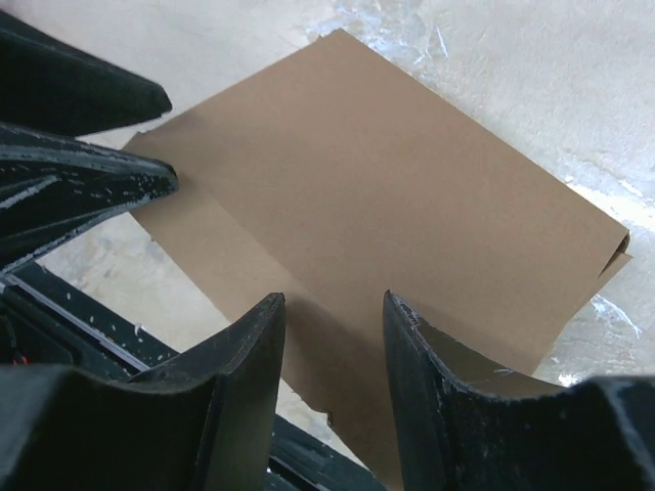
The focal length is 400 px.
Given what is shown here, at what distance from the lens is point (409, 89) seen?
218 mm

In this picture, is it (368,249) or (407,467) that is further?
(368,249)

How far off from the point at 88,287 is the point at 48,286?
59 millimetres

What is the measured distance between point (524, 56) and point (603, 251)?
120 mm

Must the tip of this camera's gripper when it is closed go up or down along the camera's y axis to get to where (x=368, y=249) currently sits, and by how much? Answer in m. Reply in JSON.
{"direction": "up", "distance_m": 0.019}

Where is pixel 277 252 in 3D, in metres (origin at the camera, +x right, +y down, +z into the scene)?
(-0.023, 0.000, 0.163)

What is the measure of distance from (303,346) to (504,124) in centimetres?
17.4

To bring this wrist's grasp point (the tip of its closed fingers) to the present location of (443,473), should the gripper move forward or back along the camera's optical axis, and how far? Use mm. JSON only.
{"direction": "back", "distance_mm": 80}

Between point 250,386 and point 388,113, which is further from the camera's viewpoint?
point 388,113

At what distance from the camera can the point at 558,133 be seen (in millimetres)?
221

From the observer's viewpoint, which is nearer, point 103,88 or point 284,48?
point 103,88

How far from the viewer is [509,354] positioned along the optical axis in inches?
5.94

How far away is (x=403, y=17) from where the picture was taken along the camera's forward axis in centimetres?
25.1

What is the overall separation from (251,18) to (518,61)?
0.621ft

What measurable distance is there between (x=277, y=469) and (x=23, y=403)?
0.311m

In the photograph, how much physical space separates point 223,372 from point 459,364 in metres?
0.046

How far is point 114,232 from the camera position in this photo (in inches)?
14.02

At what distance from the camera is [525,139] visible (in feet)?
0.747

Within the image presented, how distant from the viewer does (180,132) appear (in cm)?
18.7

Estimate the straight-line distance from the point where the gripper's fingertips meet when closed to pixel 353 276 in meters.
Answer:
0.016

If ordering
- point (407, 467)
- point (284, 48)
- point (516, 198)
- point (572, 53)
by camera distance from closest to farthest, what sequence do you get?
point (407, 467), point (516, 198), point (572, 53), point (284, 48)

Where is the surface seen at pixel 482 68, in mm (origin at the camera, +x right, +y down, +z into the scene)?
(86, -108, 234)

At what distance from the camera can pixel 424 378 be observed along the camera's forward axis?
77 mm

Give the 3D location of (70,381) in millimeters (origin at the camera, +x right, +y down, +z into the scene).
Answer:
(-24, 11, 35)

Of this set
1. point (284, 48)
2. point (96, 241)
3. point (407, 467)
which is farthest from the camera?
point (96, 241)

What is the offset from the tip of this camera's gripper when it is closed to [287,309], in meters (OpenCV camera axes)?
(-0.017, 0.004, 0.006)

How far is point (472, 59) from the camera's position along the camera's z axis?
0.237m
